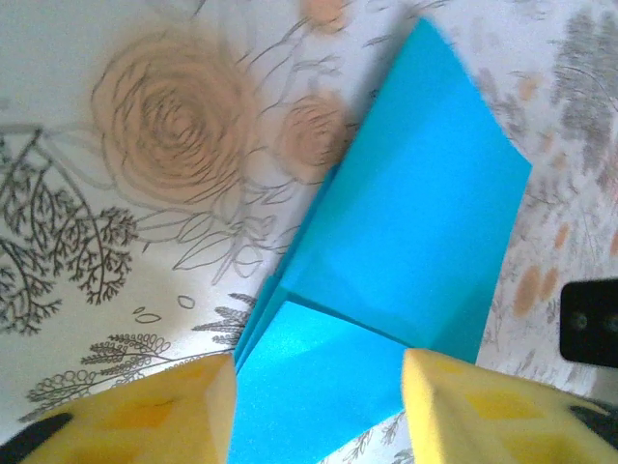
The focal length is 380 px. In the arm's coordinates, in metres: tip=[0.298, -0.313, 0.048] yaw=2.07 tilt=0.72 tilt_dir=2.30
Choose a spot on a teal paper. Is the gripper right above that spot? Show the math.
Teal paper: pixel (312, 391)
Spot straight below the gripper: (254, 323)
Offset right in the image ≈ 0.022 m
Offset up in the image ≈ -0.036 m
Image right, in the arm's axes = (cos(yaw), sin(yaw)) = (cos(2.07), sin(2.07)) = (-0.479, 0.878)
Image up, in the arm's axes = (-sin(yaw), cos(yaw)) = (-0.878, -0.479)
Move = offset right × image right + offset up × image up = 0.022 × (-0.479, 0.878) + (-0.036) × (-0.878, -0.479) = (0.021, 0.037) m
Target = tip + move = (0.298, -0.313) + (0.021, 0.037) = (0.319, -0.276) m
Distance to move = √(0.021² + 0.037²) = 0.043 m
Lined up (within 0.02 m)? 0.043 ≥ 0.02, so no
